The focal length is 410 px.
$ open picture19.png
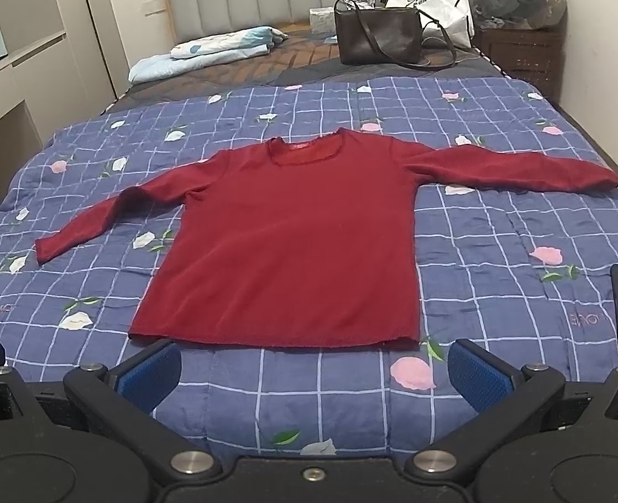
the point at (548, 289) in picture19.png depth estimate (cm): 49.2
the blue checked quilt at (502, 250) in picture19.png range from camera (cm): 56.4
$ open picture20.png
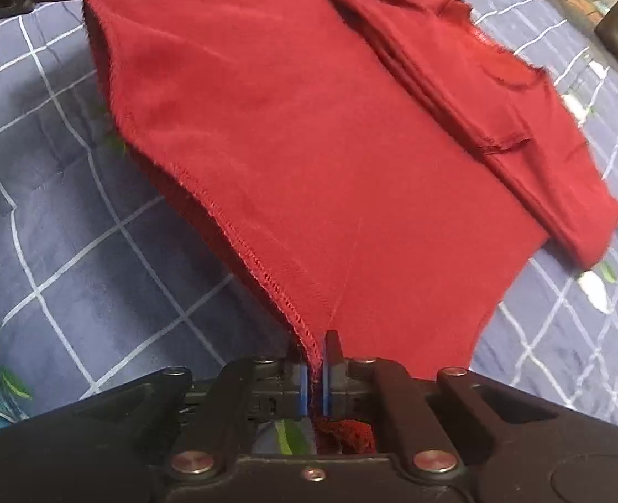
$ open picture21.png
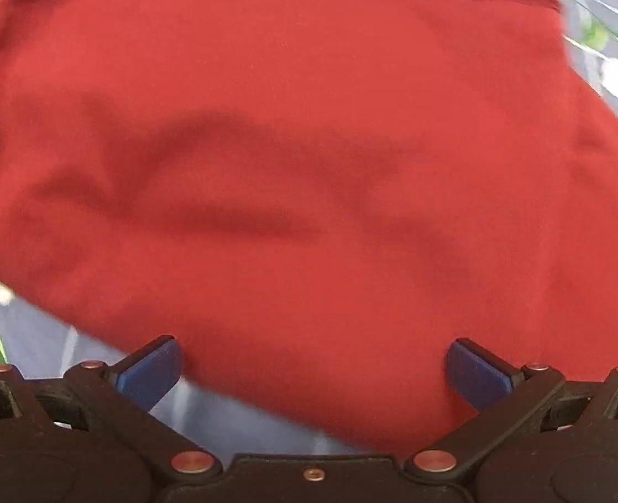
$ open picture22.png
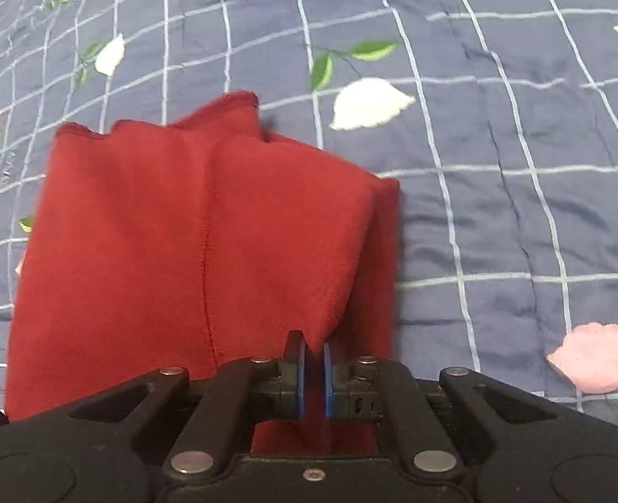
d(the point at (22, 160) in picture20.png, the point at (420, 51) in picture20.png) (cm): 36.5
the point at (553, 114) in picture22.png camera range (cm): 21.4
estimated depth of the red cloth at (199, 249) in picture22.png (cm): 22.9
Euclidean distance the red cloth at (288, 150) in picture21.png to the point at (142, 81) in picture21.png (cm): 9.2
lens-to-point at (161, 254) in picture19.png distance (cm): 66.1
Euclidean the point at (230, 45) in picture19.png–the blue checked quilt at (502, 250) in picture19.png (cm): 145.2
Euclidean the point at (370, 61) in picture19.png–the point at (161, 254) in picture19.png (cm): 102.7
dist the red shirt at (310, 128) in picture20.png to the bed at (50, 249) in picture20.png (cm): 20.2
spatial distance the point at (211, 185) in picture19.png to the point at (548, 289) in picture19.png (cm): 62.6
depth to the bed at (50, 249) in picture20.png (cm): 22.2
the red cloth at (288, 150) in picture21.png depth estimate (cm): 18.8
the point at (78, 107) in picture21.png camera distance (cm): 19.2
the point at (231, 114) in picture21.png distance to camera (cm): 19.3
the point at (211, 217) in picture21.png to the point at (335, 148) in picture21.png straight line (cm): 6.5
